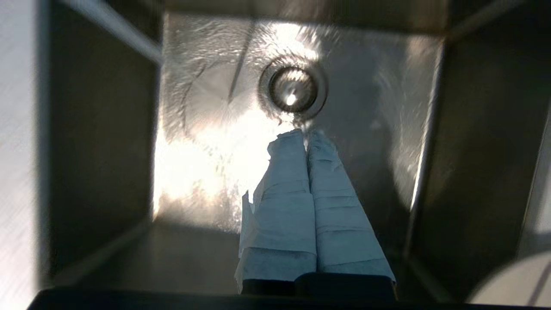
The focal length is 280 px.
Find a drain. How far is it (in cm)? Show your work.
Position in the image: (293, 89)
Edge pixels: (260, 79), (326, 96)
Size in pixels = √((326 − 260)² + (96 − 79)²) = 68 px
True size ≈ 11.8 cm
Depth = focal length × true size ÷ size in pixels = 280 × 11.8 ÷ 68 = 48.6 cm
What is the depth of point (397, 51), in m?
0.459
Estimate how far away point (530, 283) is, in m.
0.265
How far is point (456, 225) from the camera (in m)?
0.375
